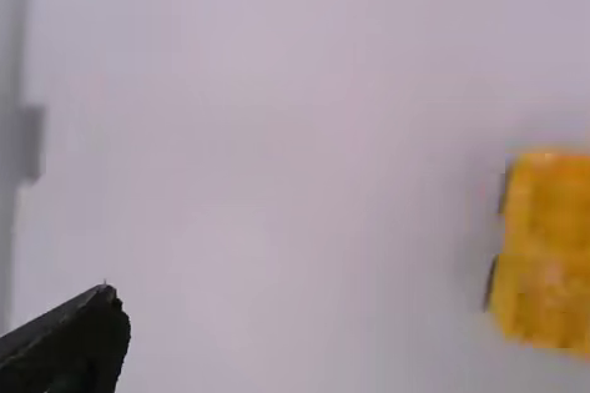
The left-right offset of the yellow taxi at (565, 246) with respect to the end effector is 9.6 cm to the right.
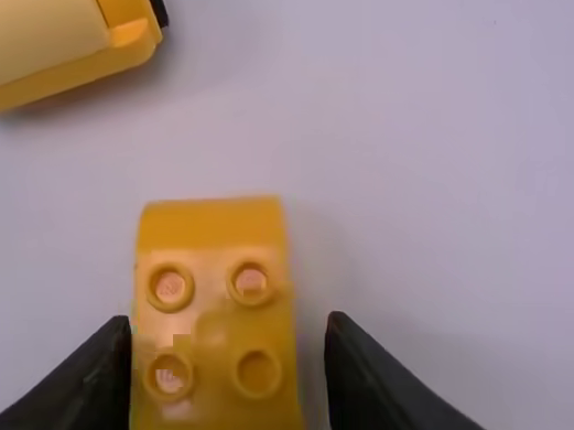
The left-right offset of the yellow block with respect to the end effector is 0.3 cm to the left.
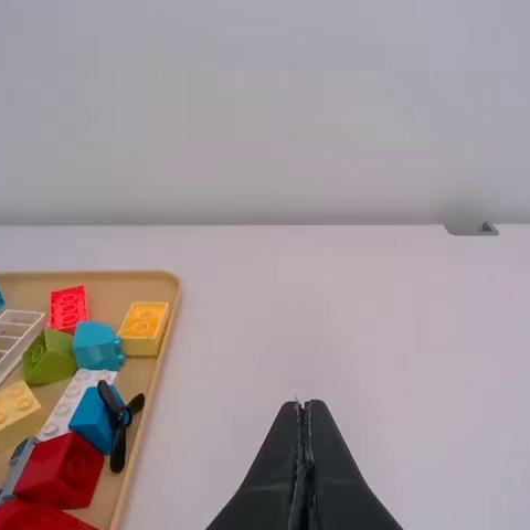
The left-right offset of the tan tray at (141, 374) with respect to the end effector is 12.5 cm to the left.
